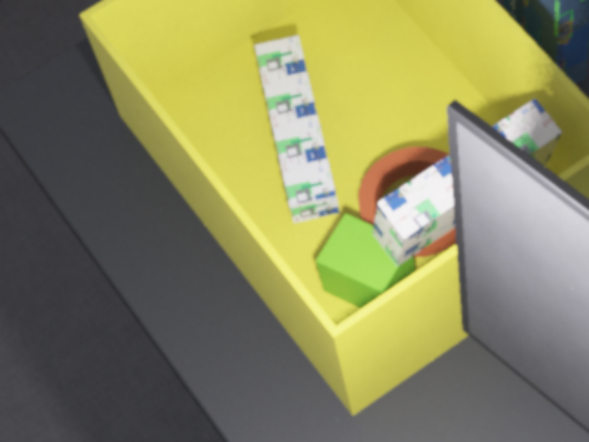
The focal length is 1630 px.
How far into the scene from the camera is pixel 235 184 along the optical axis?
157.6 centimetres

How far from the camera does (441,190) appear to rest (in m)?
1.377

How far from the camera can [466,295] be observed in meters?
1.271

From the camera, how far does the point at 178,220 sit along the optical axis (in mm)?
1568

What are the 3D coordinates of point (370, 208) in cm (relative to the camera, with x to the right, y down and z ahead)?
(7.0, -1.2, 150.9)

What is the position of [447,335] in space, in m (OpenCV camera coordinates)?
(0.136, 0.102, 1.445)

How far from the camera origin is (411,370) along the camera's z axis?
1.454m

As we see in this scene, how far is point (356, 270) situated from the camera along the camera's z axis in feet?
4.748

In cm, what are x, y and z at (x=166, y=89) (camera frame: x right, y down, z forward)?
(-12.6, -13.0, 163.4)

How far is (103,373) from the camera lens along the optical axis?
2.407 m

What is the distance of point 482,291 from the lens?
1.234 meters

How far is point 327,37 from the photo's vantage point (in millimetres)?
1645
